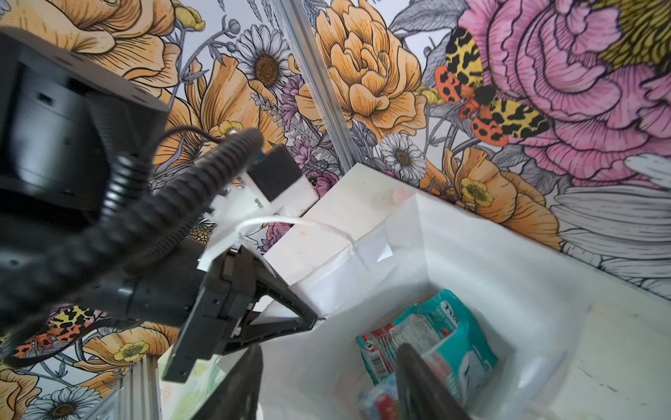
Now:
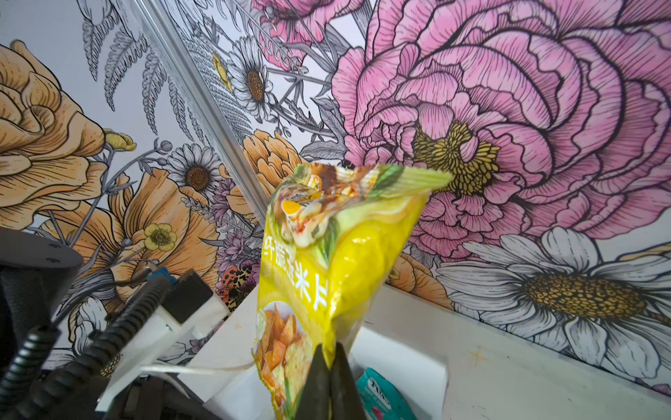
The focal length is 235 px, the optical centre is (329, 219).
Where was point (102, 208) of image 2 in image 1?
[181, 98]
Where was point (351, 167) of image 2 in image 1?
[464, 40]
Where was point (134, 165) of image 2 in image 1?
[204, 49]
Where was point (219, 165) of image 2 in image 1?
[288, 55]
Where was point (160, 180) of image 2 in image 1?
[230, 70]
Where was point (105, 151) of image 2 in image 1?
[176, 30]
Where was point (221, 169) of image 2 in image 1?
[290, 62]
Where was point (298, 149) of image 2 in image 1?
[388, 21]
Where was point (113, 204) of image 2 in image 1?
[190, 95]
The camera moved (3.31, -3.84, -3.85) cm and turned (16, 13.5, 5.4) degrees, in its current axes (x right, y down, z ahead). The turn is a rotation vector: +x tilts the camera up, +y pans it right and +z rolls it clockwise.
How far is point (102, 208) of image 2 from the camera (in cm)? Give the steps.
Match in image 1: (181, 98)
Lens distortion: small, but non-square pixels can throw off triangulation
Estimated depth ≈ 41.1 cm
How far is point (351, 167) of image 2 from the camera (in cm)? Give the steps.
Match in image 1: (464, 40)
Lens distortion: small, but non-square pixels can throw off triangulation
Estimated depth ≈ 37.5 cm
